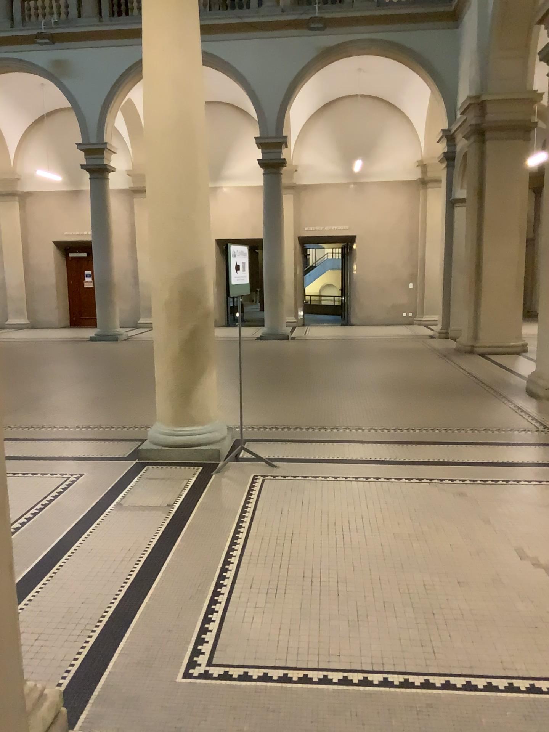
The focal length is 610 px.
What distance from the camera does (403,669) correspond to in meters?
2.41

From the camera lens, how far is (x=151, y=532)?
373cm

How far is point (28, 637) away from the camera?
2641 millimetres

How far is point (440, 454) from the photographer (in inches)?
197

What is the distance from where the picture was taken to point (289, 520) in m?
3.89

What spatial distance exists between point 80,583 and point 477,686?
194 cm

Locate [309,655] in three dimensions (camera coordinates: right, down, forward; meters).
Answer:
(0.15, 1.23, 2.51)

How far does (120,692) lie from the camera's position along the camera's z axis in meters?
2.31

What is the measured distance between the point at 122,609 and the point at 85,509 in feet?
4.36

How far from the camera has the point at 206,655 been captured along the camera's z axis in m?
2.52

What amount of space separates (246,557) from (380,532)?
2.82 ft

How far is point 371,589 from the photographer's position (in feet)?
9.94

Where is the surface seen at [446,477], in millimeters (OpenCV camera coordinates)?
(1306, 904, 4586)

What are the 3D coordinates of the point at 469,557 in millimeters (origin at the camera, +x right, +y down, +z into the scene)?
(1077, 1099, 3340)

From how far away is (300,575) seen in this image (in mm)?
3189
